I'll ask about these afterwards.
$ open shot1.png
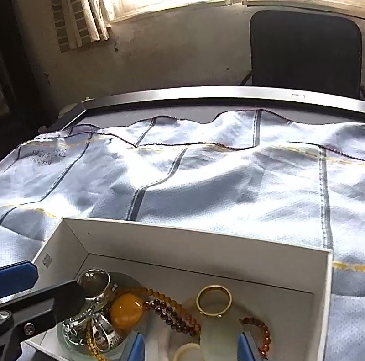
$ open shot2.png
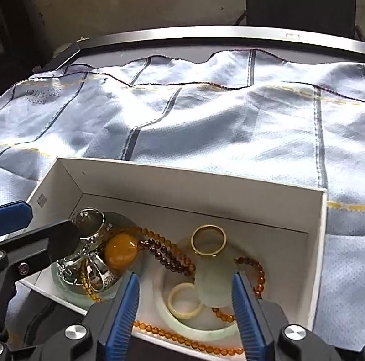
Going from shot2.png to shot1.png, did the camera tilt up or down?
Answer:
Up.
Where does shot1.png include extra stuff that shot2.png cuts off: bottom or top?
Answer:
Top.
